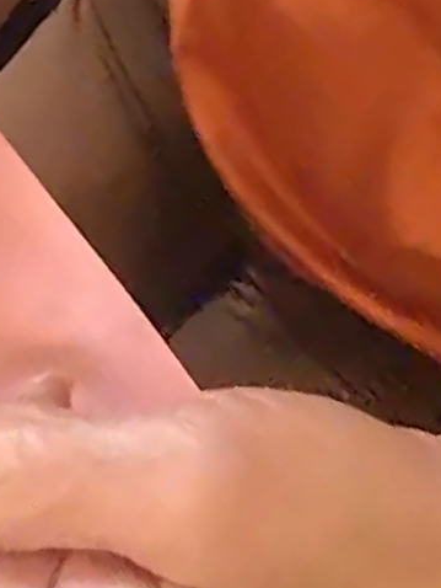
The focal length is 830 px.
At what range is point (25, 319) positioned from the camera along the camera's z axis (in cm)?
20.1

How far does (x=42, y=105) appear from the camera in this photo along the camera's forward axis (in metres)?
0.413

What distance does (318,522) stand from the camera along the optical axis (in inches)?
4.95

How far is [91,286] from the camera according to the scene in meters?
0.202

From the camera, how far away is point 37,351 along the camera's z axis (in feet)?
0.648

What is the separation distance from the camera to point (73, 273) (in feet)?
0.670

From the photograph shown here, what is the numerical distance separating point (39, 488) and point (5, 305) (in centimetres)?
8.9

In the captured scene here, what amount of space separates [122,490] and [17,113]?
328mm

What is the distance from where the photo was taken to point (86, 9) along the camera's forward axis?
0.413 m

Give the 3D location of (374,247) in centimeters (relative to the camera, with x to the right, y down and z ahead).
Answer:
(5.9, -1.8, 32.4)

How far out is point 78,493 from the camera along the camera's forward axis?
0.120 m

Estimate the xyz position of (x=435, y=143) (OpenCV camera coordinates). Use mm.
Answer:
(81, -57, 320)

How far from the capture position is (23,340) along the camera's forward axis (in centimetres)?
19.9

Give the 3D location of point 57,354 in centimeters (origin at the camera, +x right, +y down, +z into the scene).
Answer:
(-3.9, 1.5, 19.7)
